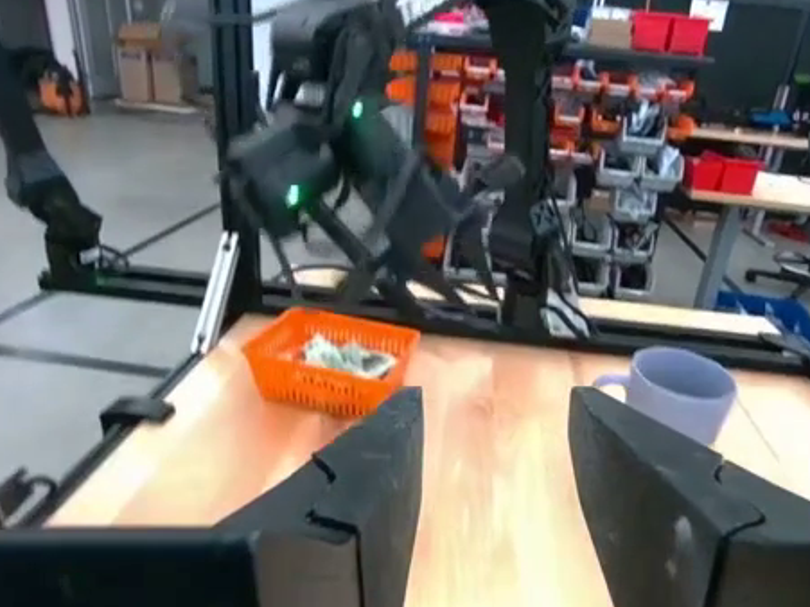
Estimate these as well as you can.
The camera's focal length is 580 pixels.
[request] Determine how far the end effector tips are from the blue cup. Give it in cm. No need to be exact. Spell it out.
[reply] Forty-one centimetres.
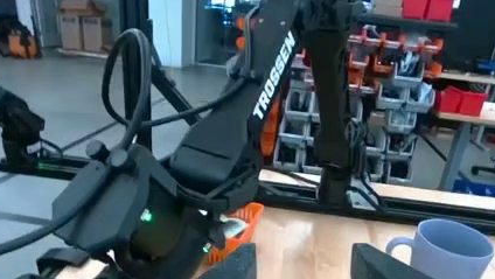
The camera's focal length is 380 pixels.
[request] Determine how far the end effector tips are from the blue cup. Give it in cm. No need to be exact. Spell it out.
[reply] Thirty-eight centimetres.
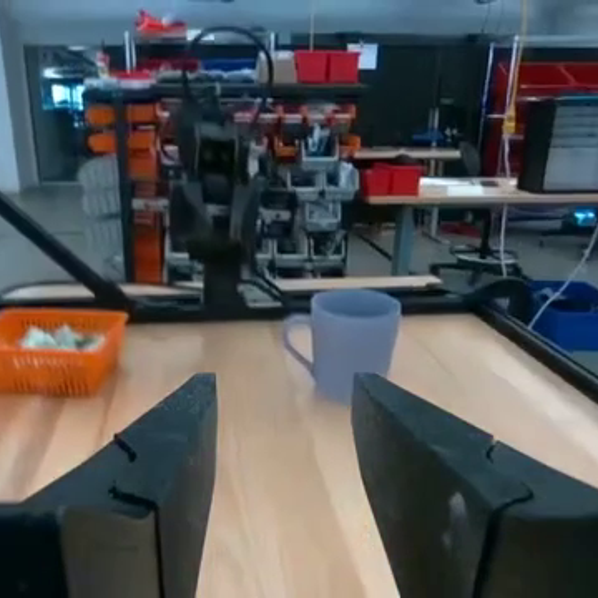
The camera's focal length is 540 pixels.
[request] Determine how far the end effector tips are from the blue cup. Give it in cm. No need to be exact. Spell it out.
[reply] Forty-one centimetres.
